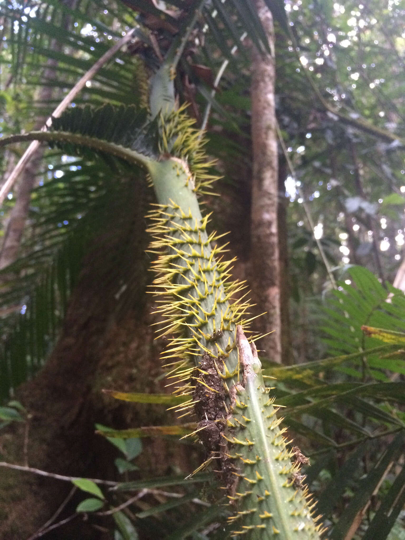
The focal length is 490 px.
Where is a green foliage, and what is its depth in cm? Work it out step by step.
Location: (88, 487)
Edges: (72, 480), (104, 497)
Size in pixels = sqrt((104 - 72)^2 + (497 - 480)^2) = 36 px
Physical size ≈ 8.0 cm
Depth = focal length * physical size / size in pixels = 490 * 8.0 / 36 = 108.9 cm
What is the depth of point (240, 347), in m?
0.738
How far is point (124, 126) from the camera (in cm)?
95.4
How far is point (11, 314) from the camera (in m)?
1.568
